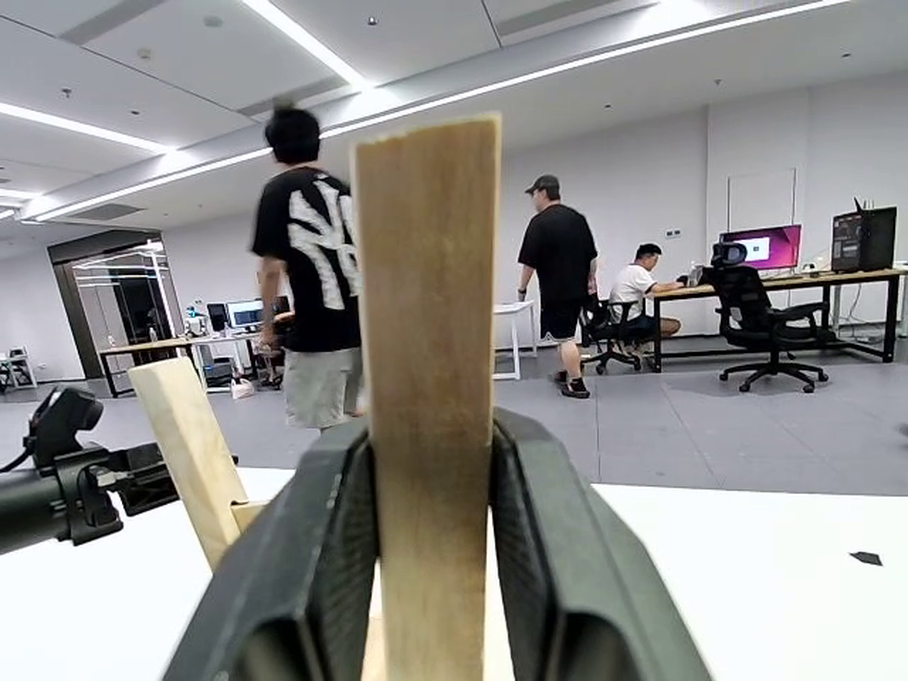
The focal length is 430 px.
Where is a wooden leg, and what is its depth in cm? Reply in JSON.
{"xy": [427, 183], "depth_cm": 7.0}
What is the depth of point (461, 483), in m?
0.080
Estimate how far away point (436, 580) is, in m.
0.087
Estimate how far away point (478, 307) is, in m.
0.073
